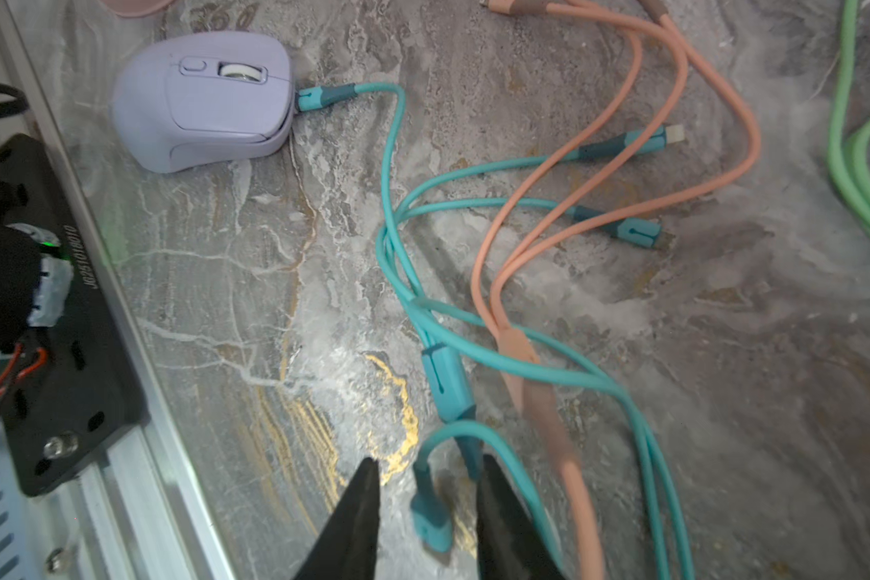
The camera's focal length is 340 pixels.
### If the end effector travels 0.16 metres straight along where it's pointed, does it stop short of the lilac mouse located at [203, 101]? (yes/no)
No

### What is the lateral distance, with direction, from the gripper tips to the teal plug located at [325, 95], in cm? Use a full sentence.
Seen from the wrist camera, the teal plug located at [325, 95] is offset from the fingertips by 5.6 centimetres left.

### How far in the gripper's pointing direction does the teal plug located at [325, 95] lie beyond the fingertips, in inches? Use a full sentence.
Projected onto the approach axis, the distance from the fingertips to the teal plug located at [325, 95] comes to 5.3 inches.

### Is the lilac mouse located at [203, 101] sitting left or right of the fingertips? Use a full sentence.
Horizontally, the lilac mouse located at [203, 101] is offset from the gripper to the left.

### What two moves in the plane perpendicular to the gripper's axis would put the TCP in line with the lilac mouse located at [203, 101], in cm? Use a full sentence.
The in-plane displacement from the gripper axis to the lilac mouse located at [203, 101] amounts to 11.4 centimetres left and 8.6 centimetres up.

